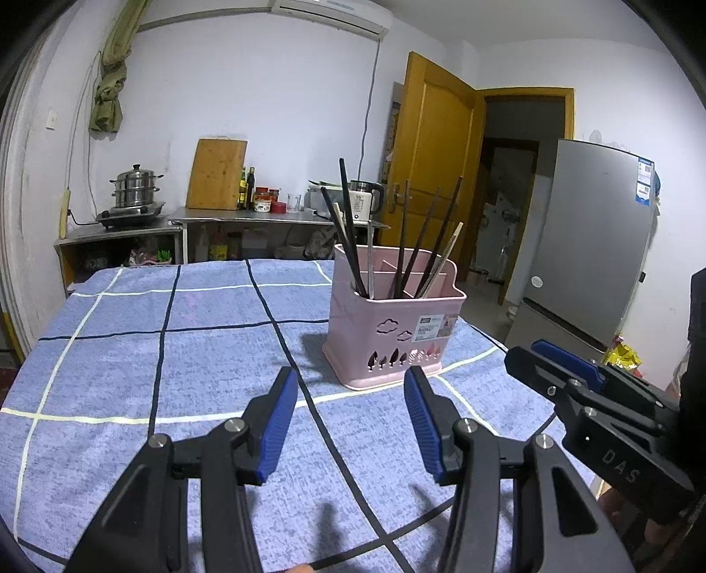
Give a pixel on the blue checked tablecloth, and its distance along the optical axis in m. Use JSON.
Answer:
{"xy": [177, 353], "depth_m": 0.282}

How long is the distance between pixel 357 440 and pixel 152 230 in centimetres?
120.0

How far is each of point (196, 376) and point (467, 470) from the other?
0.283m

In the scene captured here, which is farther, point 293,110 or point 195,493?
point 293,110

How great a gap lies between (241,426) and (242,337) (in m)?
0.289

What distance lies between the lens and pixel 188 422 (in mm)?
200

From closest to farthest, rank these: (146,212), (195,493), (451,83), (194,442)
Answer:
(194,442), (195,493), (146,212), (451,83)

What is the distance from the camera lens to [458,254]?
81.59 inches

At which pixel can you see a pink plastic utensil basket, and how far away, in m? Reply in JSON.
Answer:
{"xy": [388, 340], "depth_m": 0.281}

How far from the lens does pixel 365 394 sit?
283mm

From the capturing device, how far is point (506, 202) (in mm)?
3327

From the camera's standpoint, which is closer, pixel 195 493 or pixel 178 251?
pixel 195 493

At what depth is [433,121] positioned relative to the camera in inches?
56.09

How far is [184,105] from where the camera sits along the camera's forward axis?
1.058 metres

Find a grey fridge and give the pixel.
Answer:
(591, 247)

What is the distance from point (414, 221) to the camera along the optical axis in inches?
67.11

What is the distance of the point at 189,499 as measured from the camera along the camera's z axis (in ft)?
0.439

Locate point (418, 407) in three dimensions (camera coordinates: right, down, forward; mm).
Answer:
(27, 40, 97)

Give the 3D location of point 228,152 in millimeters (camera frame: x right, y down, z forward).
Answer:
(-699, -876, 1292)

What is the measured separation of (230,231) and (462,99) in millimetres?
1844
